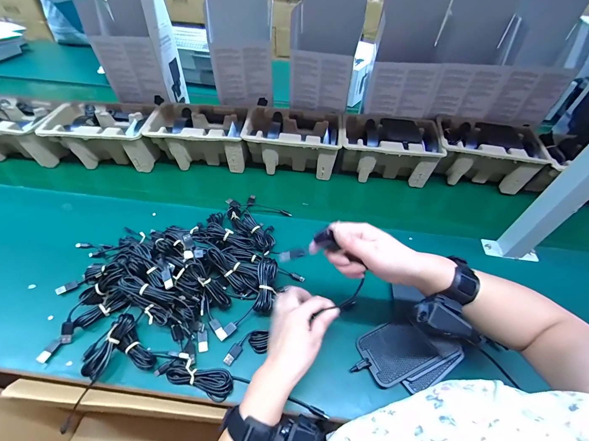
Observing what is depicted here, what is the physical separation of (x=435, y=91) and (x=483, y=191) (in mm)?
270

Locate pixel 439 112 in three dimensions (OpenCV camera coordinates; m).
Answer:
(0.358, -0.267, 0.703)

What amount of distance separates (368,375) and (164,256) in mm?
368

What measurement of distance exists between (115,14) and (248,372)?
865mm

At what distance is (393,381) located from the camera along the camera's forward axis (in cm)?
40.5

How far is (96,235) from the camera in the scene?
0.562 metres

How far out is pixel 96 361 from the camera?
395 millimetres

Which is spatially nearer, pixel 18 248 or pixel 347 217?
pixel 18 248

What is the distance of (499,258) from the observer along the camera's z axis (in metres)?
0.561

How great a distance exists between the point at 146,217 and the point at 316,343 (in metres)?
0.442

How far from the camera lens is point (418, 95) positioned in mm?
672

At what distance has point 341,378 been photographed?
415 millimetres

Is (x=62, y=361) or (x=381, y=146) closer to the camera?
(x=62, y=361)

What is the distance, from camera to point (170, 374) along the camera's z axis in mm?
397

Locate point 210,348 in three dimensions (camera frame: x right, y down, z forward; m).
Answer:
(-0.128, 0.194, 0.431)

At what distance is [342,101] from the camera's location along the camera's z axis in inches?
28.38

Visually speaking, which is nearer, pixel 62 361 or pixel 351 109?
pixel 62 361

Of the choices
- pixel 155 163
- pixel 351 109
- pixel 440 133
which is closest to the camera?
pixel 440 133

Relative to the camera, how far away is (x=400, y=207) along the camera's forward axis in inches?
29.41

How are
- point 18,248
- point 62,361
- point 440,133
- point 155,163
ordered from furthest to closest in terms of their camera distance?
point 155,163
point 440,133
point 18,248
point 62,361

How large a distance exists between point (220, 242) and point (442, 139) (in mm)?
536

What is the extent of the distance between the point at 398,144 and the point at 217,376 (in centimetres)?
56.1

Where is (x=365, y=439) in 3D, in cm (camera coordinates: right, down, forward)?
(6.3, 19.3, 25.1)
